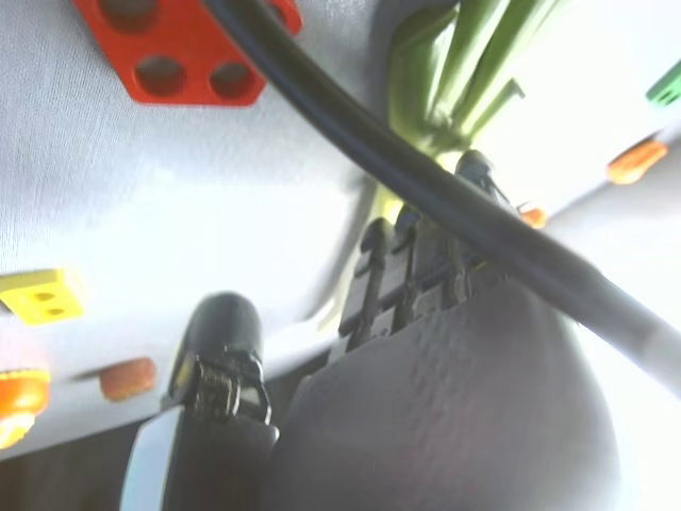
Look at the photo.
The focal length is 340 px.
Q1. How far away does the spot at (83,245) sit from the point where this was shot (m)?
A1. about 0.147 m

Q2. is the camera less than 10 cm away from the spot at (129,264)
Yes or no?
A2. no

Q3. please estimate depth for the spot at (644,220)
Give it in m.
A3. about 0.416 m

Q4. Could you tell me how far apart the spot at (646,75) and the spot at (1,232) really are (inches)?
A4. about 13.0 in

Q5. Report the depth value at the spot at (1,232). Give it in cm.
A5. about 12.3 cm

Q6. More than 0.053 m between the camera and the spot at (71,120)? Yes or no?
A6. yes

